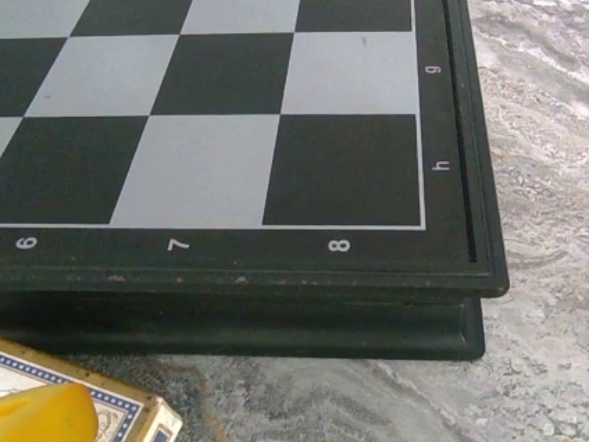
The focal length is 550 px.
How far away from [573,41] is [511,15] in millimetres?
31

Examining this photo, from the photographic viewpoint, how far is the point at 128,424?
0.140 m

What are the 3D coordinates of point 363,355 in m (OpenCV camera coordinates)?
(0.020, 0.038, 0.156)

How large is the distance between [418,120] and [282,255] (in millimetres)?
58

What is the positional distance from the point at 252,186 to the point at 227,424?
6.6 cm

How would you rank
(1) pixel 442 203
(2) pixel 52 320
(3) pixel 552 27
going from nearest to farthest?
(1) pixel 442 203 → (2) pixel 52 320 → (3) pixel 552 27

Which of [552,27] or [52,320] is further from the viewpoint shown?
[552,27]

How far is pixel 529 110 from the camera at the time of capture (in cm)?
20.7

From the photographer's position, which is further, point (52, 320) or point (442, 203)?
point (52, 320)

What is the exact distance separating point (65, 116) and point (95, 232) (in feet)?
0.160

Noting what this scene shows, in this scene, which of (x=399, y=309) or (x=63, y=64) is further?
(x=63, y=64)

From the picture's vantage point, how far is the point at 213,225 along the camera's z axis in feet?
0.465

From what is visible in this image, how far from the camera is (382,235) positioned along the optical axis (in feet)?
0.437

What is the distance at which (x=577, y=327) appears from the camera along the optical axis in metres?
0.154

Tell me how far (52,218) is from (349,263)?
0.080 metres

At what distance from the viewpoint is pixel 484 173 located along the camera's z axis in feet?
0.463

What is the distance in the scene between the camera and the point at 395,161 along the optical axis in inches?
5.77

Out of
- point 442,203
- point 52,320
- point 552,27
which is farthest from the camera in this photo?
point 552,27

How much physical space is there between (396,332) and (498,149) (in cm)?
8.9

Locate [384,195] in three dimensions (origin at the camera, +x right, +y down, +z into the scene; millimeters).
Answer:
(23, -7, 140)

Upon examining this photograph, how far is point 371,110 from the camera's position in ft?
0.522

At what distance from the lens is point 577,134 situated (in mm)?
197

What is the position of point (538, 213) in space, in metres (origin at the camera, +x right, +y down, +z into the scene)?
(0.084, -0.003, 0.179)
